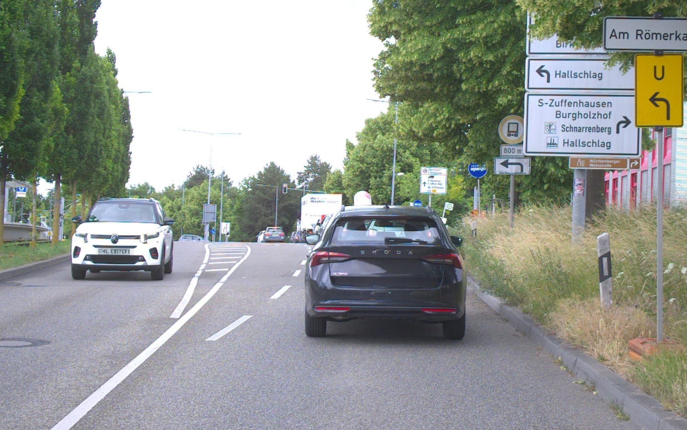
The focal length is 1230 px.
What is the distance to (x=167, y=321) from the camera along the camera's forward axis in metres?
15.4

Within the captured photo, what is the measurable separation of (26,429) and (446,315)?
520 centimetres

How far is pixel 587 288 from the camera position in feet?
47.9

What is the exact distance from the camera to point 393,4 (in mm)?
27725

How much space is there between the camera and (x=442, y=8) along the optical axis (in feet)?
91.8

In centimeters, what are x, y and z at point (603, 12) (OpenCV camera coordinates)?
(273, -211, 1296)

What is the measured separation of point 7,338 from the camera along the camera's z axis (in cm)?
1322

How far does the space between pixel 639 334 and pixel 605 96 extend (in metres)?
10.6

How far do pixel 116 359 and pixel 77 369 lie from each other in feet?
2.36

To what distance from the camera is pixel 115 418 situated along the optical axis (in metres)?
8.61

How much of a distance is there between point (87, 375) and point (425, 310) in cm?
346

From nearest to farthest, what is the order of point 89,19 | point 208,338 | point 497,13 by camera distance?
point 208,338
point 497,13
point 89,19

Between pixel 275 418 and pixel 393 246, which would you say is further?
pixel 393 246

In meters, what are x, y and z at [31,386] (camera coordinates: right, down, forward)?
(-2.49, 1.37, 9.87)

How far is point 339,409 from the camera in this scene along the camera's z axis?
9.08m

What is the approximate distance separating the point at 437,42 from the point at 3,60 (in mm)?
8770

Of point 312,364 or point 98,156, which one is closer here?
point 312,364

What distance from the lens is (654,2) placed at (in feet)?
40.4

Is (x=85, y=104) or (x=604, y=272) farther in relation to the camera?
(x=85, y=104)

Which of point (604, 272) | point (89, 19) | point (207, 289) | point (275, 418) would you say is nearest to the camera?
point (275, 418)

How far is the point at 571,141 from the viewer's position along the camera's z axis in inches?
844

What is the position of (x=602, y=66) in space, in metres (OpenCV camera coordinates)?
(4.48, -2.54, 21.37)

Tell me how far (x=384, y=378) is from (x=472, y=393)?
973 millimetres
